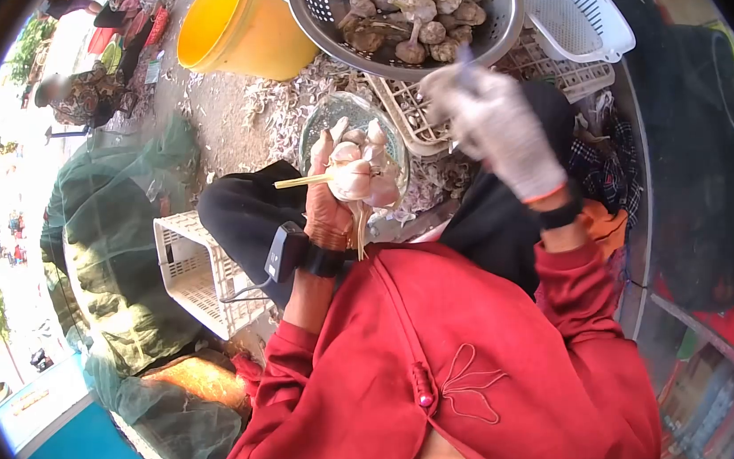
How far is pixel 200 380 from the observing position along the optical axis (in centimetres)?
111.2

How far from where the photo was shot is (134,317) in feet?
3.04

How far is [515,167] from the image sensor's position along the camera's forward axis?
19.9cm

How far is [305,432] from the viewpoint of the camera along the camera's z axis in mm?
173

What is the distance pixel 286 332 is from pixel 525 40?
0.68 metres

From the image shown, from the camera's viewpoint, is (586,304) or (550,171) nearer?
(550,171)

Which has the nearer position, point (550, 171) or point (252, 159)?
point (550, 171)

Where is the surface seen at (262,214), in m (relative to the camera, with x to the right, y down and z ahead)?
(-0.174, -0.026, 0.429)

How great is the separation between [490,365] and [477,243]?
0.20m

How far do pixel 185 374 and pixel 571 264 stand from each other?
163.5 cm

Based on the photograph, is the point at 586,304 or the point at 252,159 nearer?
the point at 586,304

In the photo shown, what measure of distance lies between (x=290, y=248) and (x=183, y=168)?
1337mm

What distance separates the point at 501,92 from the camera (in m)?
0.19

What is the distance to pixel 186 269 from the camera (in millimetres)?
1122

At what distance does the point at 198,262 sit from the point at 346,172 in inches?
50.88

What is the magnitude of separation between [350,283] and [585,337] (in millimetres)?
286

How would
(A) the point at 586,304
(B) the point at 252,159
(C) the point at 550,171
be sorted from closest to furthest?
(C) the point at 550,171
(A) the point at 586,304
(B) the point at 252,159

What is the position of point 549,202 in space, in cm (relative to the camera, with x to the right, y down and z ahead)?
(16.3, -2.7, 20.5)

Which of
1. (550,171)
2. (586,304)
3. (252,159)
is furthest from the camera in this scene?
(252,159)

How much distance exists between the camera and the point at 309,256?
0.32 m

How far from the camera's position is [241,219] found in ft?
1.37

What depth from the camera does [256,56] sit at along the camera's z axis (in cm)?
63.9

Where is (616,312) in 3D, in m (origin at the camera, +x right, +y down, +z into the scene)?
(0.830, 0.261, 0.585)
